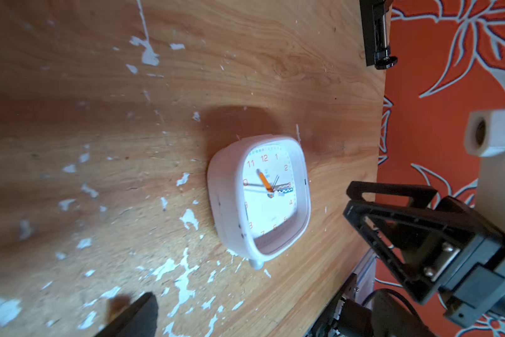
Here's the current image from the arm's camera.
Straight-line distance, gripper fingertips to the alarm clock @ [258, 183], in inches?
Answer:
3.6 inches
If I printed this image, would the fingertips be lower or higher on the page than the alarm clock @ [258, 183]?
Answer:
lower
